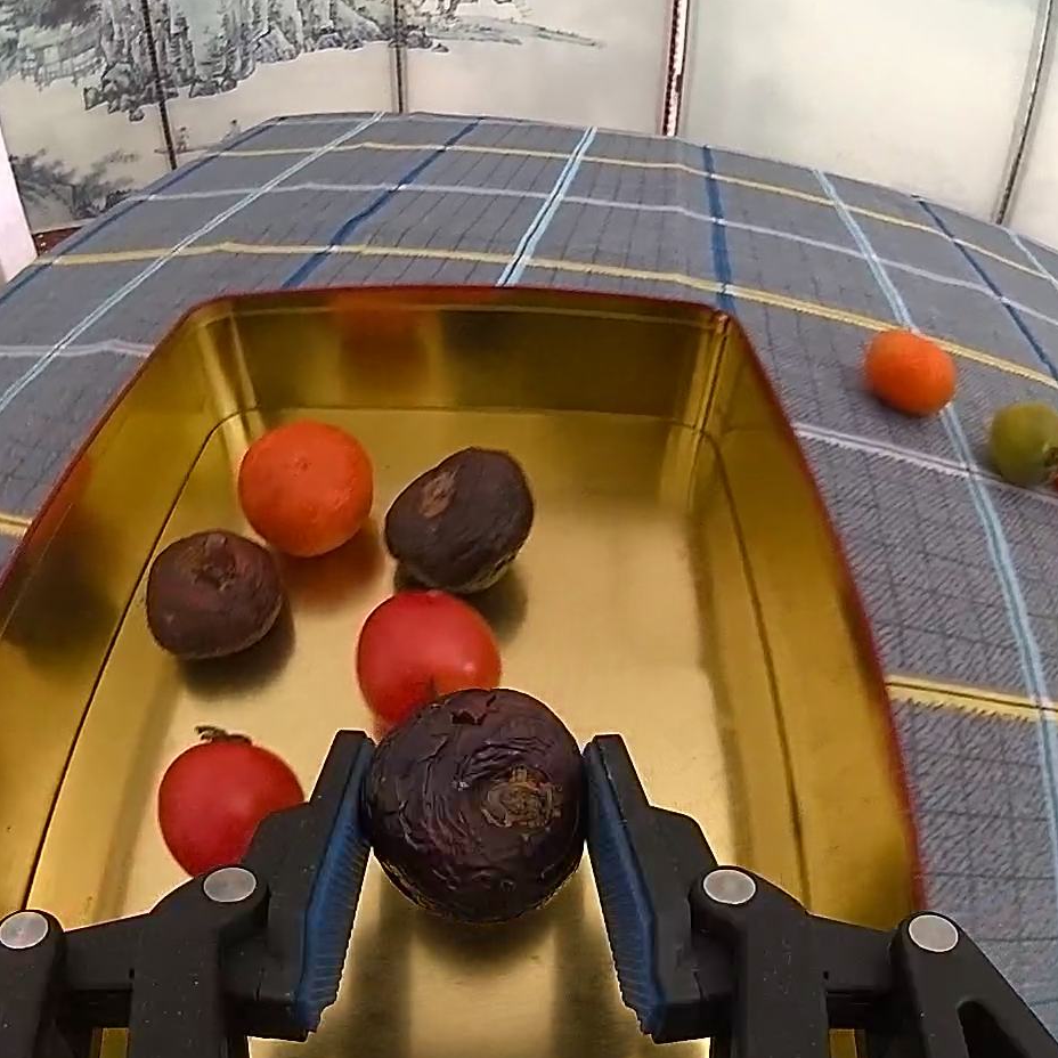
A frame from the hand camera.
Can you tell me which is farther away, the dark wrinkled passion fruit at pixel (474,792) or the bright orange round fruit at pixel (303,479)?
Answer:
the bright orange round fruit
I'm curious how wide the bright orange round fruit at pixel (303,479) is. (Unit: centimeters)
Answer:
3.6 cm
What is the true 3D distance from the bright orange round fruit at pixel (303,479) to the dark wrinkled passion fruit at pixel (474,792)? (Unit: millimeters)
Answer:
105 mm
